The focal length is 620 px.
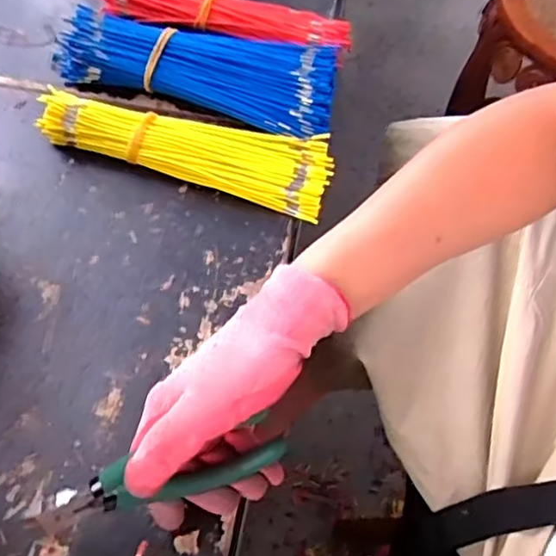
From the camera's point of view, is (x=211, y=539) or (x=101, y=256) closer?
(x=211, y=539)

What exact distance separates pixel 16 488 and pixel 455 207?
31.1 cm

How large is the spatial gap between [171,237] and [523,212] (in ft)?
0.83

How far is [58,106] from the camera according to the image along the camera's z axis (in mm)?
511

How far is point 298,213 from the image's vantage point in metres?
0.50

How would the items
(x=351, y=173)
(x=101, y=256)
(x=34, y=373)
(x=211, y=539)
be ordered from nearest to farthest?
(x=211, y=539), (x=34, y=373), (x=101, y=256), (x=351, y=173)

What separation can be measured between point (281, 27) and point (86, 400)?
386mm

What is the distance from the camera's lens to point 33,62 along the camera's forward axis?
0.58m

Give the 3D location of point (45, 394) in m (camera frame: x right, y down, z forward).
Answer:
(-0.156, 0.078, 0.416)

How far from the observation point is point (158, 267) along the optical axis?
1.529ft

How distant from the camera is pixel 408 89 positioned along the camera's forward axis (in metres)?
1.38

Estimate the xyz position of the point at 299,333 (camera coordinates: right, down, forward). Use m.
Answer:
(0.011, 0.029, 0.324)

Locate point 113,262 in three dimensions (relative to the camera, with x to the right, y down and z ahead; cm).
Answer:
(-12.4, -1.2, 47.0)

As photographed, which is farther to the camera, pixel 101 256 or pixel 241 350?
pixel 101 256

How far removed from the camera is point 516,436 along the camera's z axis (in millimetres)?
489

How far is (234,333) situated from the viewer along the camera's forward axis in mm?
326

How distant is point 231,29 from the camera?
0.59 m

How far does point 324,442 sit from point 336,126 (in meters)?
0.62

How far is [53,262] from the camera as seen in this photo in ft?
1.54

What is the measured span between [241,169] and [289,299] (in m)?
0.20

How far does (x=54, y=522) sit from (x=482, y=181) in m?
0.30

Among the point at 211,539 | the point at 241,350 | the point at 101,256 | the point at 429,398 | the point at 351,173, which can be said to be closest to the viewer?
the point at 241,350

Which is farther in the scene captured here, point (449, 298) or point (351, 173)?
point (351, 173)
